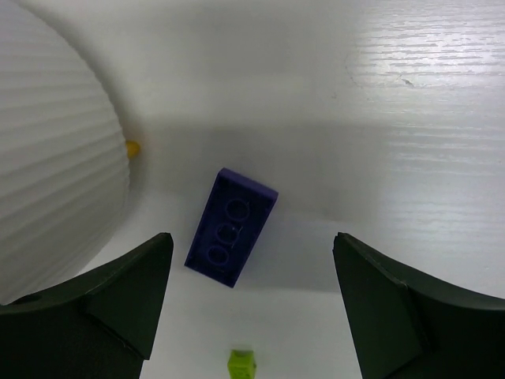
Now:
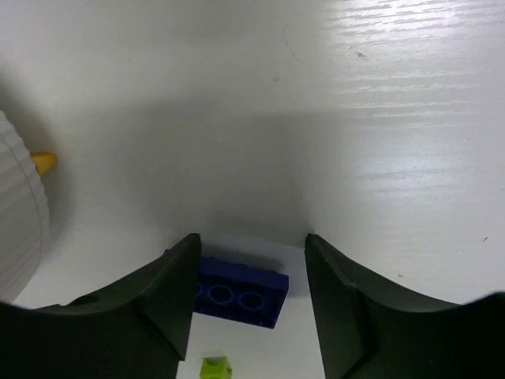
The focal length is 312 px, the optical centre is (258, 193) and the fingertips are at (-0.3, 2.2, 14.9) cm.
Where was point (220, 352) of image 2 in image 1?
[248, 345]
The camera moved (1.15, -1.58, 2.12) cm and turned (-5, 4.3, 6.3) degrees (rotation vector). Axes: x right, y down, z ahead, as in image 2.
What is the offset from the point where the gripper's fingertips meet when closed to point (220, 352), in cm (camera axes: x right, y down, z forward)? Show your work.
In image 1: (248, 345)
Lens distortion: small
Corrected for the turn = (248, 345) rotated by (5, -4.3, -6.3) degrees = (240, 314)
Disparity in y = 314 - 352 = -38 px
Pixels from centre = 314 - 193 = 121 px
Depth = (focal length * move down - pixels from centre * move ahead) / disparity = (312 * (-1.58) - 121 * 2.12) / (-38) = (-492.96 - 256.52) / (-38) = -749.48 / (-38) = 19.7 cm
Right of the camera: about -2.4 cm
Down from the camera: about 10.2 cm
Offset = (right, down, depth) - fingertips = (-2.4, 10.2, 19.7) - (-0.3, 2.2, 14.9) = (-2.1, 8.0, 4.8) cm
Between the fingers? no
